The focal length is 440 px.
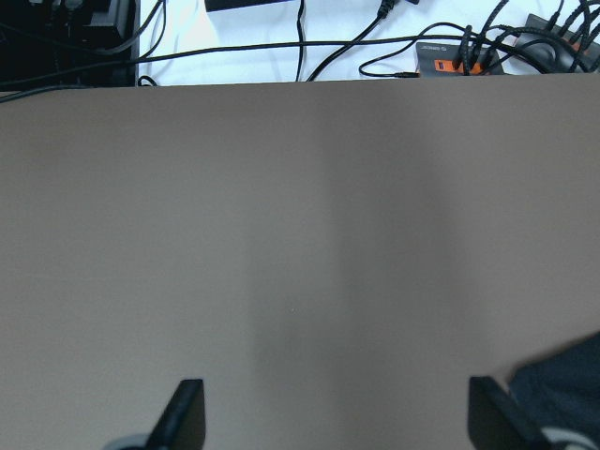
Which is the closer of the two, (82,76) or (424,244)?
(424,244)

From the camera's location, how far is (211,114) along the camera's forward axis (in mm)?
404

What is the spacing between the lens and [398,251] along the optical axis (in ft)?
1.160

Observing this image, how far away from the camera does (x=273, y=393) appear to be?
31.0 cm

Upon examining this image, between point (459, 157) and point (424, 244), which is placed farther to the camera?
point (459, 157)

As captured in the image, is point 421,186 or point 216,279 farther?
point 421,186

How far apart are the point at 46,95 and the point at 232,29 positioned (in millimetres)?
226

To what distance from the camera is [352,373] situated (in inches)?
12.41

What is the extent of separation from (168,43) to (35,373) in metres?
0.380

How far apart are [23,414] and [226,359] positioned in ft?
0.464

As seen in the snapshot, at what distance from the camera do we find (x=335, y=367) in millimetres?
317

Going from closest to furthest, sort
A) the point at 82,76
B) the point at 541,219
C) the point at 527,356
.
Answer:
the point at 527,356 < the point at 541,219 < the point at 82,76

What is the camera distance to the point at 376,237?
35.8 centimetres

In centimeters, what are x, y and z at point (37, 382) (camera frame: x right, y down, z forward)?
(-18.6, 11.0, 30.7)

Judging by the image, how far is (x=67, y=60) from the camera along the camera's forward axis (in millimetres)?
459

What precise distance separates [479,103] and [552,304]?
196 mm

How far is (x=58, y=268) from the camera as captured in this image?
341mm

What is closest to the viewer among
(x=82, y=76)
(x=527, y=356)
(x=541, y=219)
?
(x=527, y=356)

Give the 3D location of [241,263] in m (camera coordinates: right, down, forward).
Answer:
(-0.047, 0.029, 0.348)

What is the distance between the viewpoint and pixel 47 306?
329mm

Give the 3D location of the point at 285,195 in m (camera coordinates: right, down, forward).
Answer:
(-0.013, -0.027, 0.372)

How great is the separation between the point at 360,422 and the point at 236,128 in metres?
0.265

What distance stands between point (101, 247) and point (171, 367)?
0.373 ft
